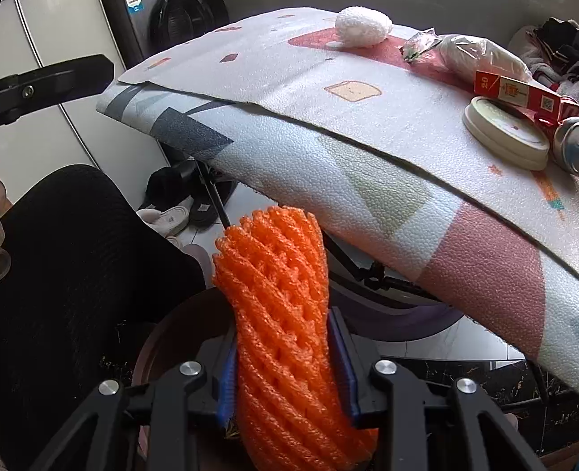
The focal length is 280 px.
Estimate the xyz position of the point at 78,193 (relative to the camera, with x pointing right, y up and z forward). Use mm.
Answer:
(-213, 46, 216)

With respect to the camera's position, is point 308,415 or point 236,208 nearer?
point 308,415

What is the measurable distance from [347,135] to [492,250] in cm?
11.6

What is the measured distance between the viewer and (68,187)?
0.673 feet

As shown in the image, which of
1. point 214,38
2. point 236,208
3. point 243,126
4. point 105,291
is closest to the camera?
point 243,126

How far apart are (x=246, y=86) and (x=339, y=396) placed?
26.3cm

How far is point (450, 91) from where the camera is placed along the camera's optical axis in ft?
0.726

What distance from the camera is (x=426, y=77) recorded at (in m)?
0.241

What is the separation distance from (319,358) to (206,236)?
2.373 ft

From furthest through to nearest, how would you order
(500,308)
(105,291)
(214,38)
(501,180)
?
(214,38) → (105,291) → (501,180) → (500,308)

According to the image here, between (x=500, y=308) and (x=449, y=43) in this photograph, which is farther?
(x=449, y=43)

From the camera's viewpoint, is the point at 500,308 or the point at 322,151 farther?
the point at 322,151

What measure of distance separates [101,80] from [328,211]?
5.28 inches

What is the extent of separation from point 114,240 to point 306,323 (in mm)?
255

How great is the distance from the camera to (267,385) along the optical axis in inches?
3.16

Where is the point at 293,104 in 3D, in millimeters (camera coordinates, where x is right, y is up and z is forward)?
(3, 107, 207)

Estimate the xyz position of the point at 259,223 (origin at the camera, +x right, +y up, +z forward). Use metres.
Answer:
(-0.012, 0.005, 0.111)

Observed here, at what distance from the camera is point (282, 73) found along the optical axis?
253mm

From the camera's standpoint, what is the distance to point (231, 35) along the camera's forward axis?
408 millimetres

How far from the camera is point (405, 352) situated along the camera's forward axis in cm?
53.1

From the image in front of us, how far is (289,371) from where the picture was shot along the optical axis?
0.082 m

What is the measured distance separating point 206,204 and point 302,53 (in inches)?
23.47

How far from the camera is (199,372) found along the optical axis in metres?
0.072
